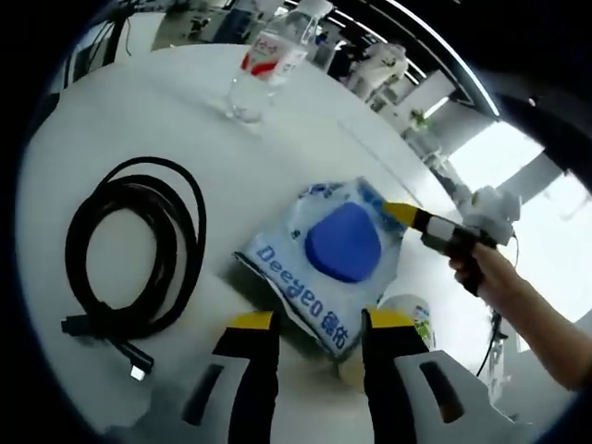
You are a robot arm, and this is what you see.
Check whether pixel (228, 301) lies at a greater depth than pixel (171, 108).
No
Would pixel (266, 286) be more than 200 millimetres from the camera in this shot?
No
Okay, pixel (423, 156) versus pixel (259, 326): which one's closer to the camera?
Pixel (259, 326)
